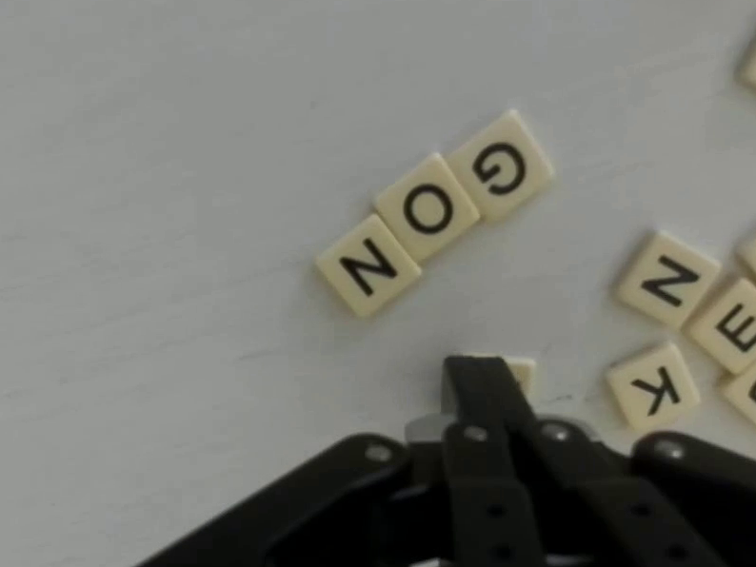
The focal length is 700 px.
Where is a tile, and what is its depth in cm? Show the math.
Position in the image: (499, 164)
Opposite edges: (467, 191), (537, 142)
Apparent size = sqrt((537 - 467)^2 + (191 - 142)^2) = 85 px
True size: about 1.9 cm
Distance = focal length * true size / apparent size = 700 * 1.9 / 85 = 15.6 cm
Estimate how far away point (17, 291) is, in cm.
16.8
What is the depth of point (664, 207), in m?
0.164
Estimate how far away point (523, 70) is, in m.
0.154
